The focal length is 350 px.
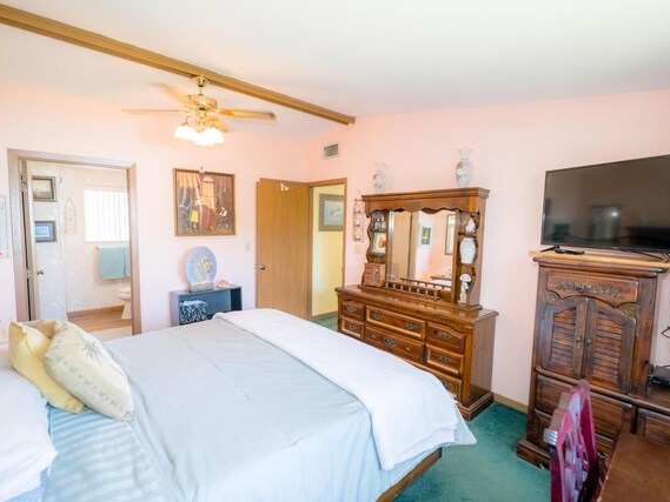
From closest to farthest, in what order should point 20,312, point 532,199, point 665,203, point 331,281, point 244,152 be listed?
point 665,203 → point 532,199 → point 20,312 → point 244,152 → point 331,281

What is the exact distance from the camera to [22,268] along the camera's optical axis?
10.2ft

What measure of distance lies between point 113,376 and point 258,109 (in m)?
2.87

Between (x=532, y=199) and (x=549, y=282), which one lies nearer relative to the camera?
(x=549, y=282)

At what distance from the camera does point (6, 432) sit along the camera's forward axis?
3.47 feet

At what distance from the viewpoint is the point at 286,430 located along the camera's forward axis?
4.39 feet

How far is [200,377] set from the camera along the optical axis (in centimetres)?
177

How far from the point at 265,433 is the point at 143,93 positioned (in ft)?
10.1

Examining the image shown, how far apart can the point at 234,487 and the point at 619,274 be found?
2.10 metres

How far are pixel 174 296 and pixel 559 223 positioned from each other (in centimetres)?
362

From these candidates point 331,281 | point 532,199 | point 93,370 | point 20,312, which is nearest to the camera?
point 93,370

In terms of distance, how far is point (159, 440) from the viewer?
4.27 ft

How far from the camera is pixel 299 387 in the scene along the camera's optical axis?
1680 mm

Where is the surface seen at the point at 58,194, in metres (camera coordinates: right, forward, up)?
(-3.68, 4.79, 0.75)

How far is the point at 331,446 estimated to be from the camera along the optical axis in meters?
1.35

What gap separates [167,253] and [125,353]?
193 centimetres

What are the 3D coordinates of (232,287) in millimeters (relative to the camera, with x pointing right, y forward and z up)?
(-1185, 4109, -425)

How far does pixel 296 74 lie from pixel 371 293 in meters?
2.05

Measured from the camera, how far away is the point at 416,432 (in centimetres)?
169

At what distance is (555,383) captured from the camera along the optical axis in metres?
2.12

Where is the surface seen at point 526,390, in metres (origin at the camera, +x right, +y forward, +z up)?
(1.54, 2.74, -1.12)

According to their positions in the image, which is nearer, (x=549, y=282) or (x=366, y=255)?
(x=549, y=282)

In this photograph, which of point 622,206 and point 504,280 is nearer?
point 622,206
